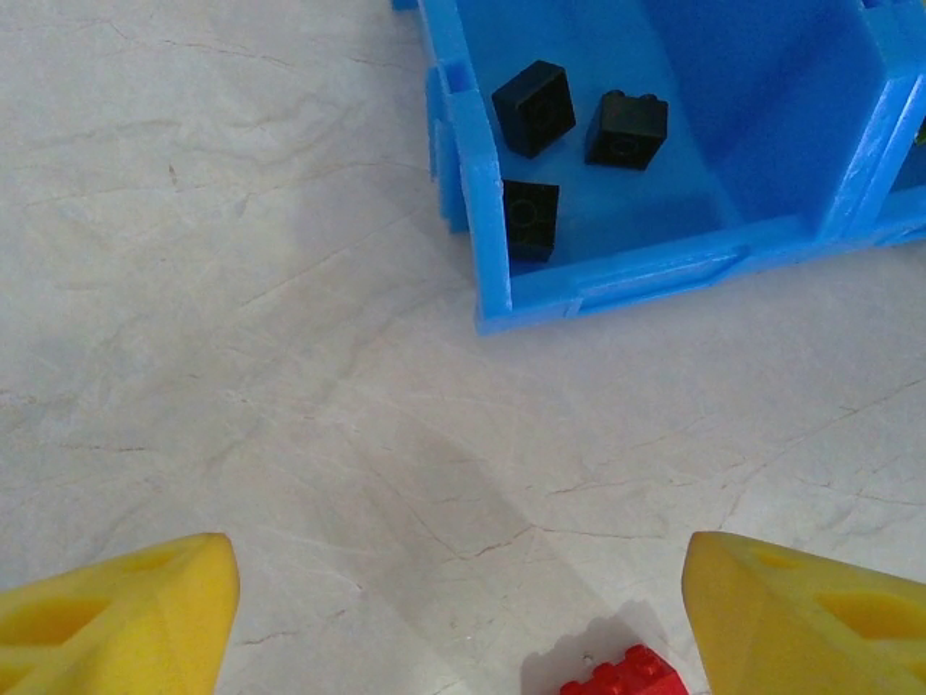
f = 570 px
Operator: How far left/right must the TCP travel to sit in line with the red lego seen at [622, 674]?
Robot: 69 millimeters to the right.
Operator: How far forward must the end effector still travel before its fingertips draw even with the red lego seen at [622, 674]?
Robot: 82 millimeters.
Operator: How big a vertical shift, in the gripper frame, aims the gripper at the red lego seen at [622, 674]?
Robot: 150 millimeters down.
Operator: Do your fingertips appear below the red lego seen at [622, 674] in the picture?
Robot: No.
